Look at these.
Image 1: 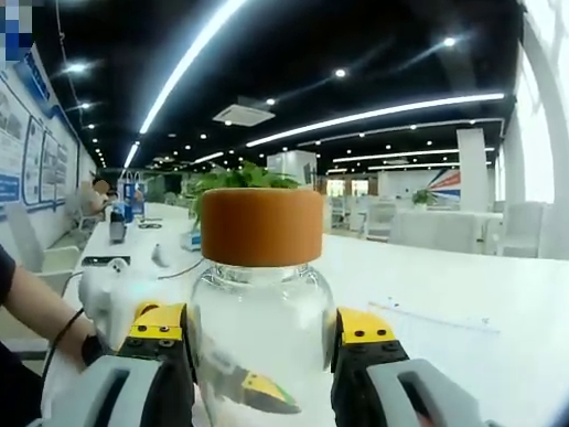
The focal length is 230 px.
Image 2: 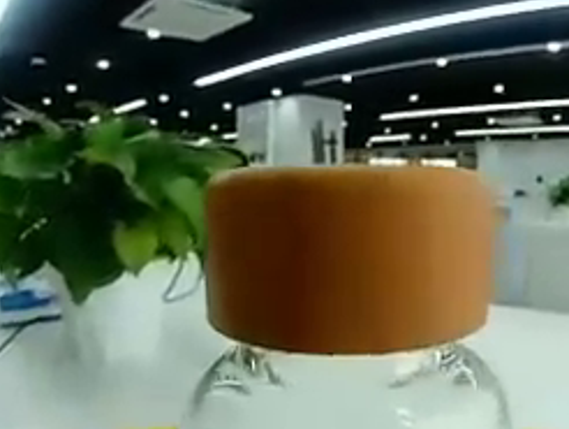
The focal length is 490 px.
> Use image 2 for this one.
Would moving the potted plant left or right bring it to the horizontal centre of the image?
Right
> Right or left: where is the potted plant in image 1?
Right
